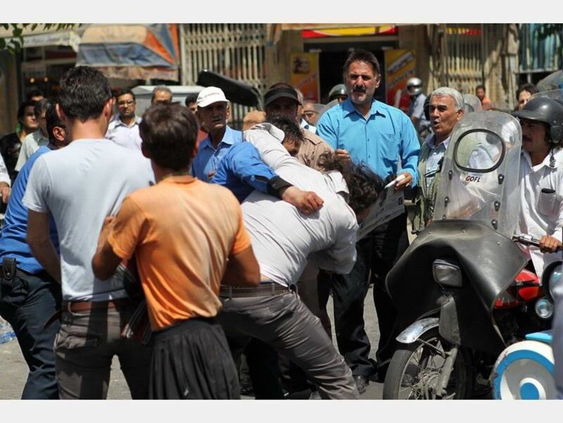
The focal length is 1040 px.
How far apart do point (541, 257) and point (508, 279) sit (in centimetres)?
51

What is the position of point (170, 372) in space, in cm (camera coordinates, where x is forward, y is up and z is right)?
(378, -58, -40)

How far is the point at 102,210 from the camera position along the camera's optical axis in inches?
158

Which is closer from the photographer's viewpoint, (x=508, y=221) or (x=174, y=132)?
(x=174, y=132)

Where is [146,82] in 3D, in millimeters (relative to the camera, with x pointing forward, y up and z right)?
(17500, 2150, -2260)

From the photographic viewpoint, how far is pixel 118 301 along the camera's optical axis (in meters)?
4.06

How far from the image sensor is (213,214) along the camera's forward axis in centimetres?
381

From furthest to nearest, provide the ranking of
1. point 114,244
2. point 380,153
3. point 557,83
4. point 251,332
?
point 557,83
point 380,153
point 251,332
point 114,244

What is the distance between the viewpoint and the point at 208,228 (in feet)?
12.5

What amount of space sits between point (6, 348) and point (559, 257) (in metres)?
4.51

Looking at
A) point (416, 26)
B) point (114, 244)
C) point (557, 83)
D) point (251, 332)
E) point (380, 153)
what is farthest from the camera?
point (416, 26)

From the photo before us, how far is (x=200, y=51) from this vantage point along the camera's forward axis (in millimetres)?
17562

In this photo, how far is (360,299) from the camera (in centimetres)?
662

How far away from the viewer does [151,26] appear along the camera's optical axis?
16.7m

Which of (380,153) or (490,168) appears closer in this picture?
(490,168)

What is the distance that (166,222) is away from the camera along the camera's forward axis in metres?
3.73

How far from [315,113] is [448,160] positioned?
221 inches

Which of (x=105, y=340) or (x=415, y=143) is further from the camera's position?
(x=415, y=143)

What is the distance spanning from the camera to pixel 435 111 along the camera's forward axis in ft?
22.3

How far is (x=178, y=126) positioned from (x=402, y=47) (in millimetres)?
14073

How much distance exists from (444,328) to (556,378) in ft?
7.93

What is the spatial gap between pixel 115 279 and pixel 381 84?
13156 mm

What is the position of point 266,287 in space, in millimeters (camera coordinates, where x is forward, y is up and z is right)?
(4648, -339, -68)
